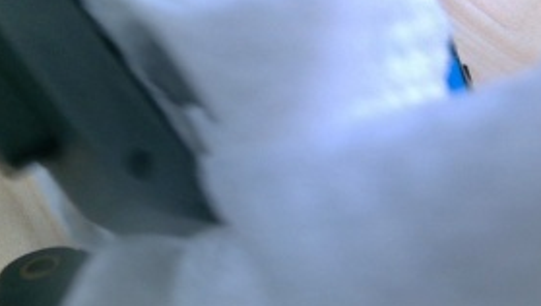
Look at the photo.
1. Let me know the depth of the spot at <227, 24>. No need to be exact. Say it as you would aloud.
two inches
2. I'd like to know the distance between the spot at <536, 57> and the spot at <99, 124>. No need to be exact. Say it as you would aloud.
five inches
3. How far does the spot at <530, 64> lie from the point of view of this shot? No need to be exact. Say it as you would aloud.
five inches
4. distance camera the spot at <536, 57>
No need to be exact. Say it as you would aloud.
five inches
